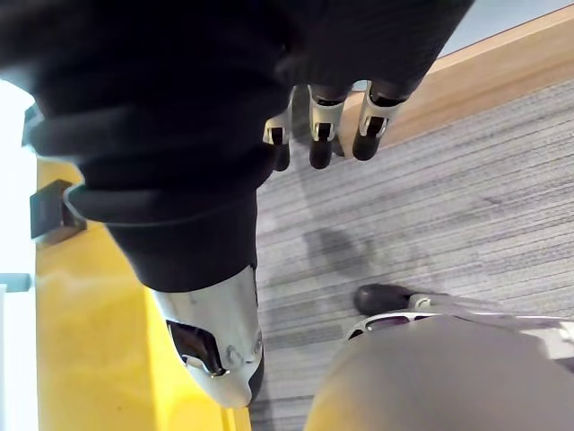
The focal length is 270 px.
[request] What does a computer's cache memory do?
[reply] It keeps frequently used data close to the processor so it can be accessed faster.
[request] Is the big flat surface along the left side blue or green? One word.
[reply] Yellow
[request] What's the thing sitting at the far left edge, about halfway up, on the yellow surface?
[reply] It's a small dark grey block-like object.
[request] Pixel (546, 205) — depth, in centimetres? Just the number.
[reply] 50.8
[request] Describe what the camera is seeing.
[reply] A black and silver robotic hand hangs over a grey streaked floor, with a yellow surface on the left and a rounded pale object at the bottom right.
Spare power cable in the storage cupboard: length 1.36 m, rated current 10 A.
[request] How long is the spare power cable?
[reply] 1.36 m
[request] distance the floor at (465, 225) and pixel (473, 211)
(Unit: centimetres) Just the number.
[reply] 3.2
